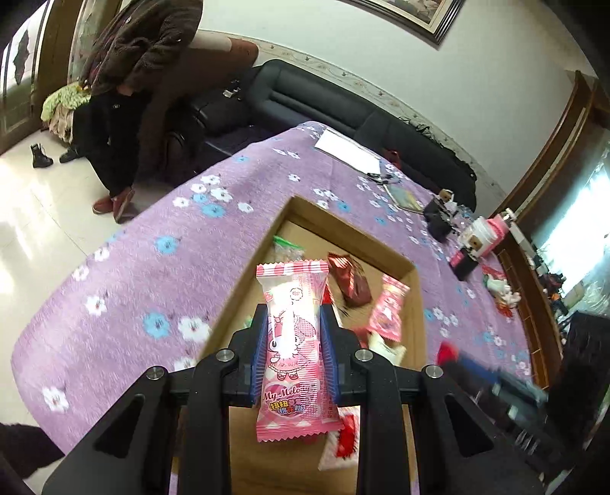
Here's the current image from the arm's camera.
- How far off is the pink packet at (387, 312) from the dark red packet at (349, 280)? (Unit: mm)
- I'd say 62 mm.
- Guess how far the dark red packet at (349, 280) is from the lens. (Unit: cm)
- Depth: 24.6 cm.
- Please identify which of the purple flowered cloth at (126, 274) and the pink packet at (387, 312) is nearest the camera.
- The purple flowered cloth is nearer.
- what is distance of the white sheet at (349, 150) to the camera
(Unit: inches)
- Looks like 23.2 in.
